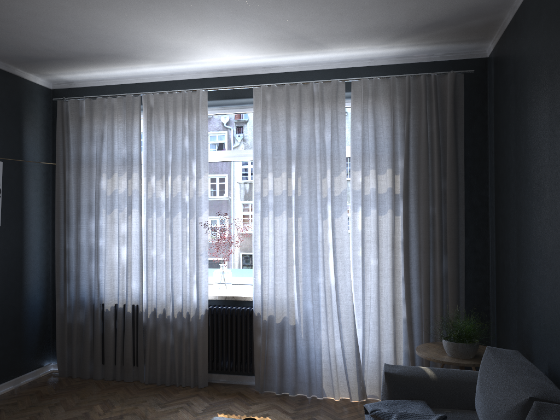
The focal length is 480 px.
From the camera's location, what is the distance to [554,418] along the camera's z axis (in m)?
1.85

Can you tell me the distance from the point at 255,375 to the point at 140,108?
8.97 feet

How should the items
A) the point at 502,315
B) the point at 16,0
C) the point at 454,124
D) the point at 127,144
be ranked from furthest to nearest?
the point at 127,144, the point at 454,124, the point at 502,315, the point at 16,0

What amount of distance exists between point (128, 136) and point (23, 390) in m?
2.54

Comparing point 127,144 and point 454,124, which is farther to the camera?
point 127,144

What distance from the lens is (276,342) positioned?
4.32 metres

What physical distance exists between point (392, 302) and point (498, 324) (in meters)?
0.84

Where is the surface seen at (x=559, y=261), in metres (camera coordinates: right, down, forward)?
(1.44, 0.22, 2.50)

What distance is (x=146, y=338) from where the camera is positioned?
4593mm

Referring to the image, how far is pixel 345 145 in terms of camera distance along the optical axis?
14.0 feet

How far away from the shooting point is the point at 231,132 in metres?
4.89

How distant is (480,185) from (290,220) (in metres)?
1.67

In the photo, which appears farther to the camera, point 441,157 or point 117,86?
point 117,86

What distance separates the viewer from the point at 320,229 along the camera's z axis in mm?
4277

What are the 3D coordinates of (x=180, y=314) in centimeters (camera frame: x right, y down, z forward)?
(-94, 91, 457)

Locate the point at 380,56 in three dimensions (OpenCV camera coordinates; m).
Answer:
(0.89, -1.43, 4.31)

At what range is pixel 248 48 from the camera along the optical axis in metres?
4.10

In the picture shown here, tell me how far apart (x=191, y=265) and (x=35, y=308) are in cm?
172

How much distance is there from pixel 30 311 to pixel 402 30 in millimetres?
4269

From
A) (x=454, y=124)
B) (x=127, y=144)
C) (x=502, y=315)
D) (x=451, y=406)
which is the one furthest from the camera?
(x=127, y=144)

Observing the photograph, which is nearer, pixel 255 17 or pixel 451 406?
pixel 451 406

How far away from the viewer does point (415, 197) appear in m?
4.13

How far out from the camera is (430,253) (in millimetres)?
4060
